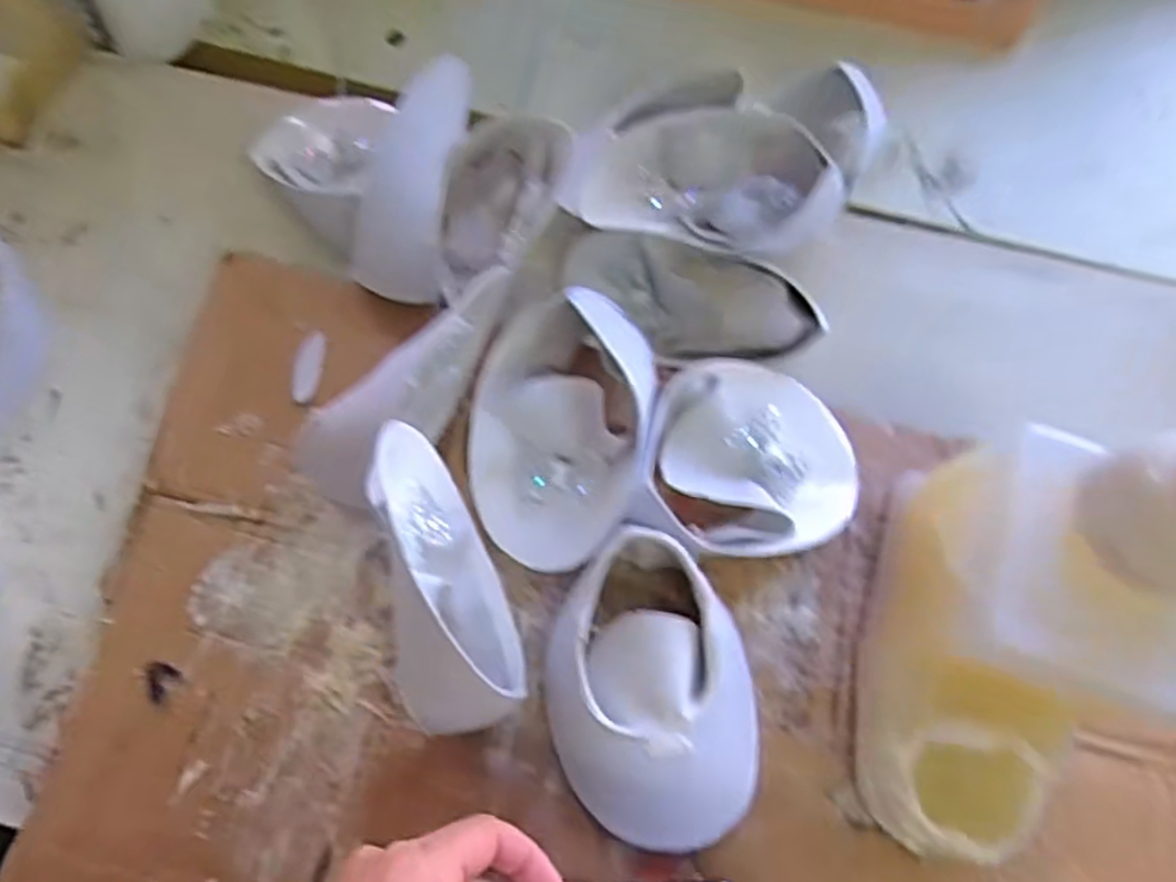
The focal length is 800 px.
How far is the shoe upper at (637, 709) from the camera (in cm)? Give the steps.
Edges: (618, 528), (683, 854)
Real size ≈ 18.3 cm
Size in pixels = √((683 - 618)² + (854 - 528)²) = 332 px
Depth = focal length · real size / size in pixels = 800 · 18.3 / 332 = 44.1 cm
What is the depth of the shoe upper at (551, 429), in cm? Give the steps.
Edges: (579, 287), (544, 573)
Real size ≈ 17.1 cm
Size in pixels = √((579 - 544)² + (573 - 287)²) = 288 px
Depth = focal length · real size / size in pixels = 800 · 17.1 / 288 = 47.5 cm
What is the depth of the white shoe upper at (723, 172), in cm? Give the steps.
Edges: (565, 178), (875, 151)
Real size ≈ 22.1 cm
Size in pixels = √((875 - 565)² + (178 - 151)²) = 311 px
Depth = focal length · real size / size in pixels = 800 · 22.1 / 311 = 56.8 cm
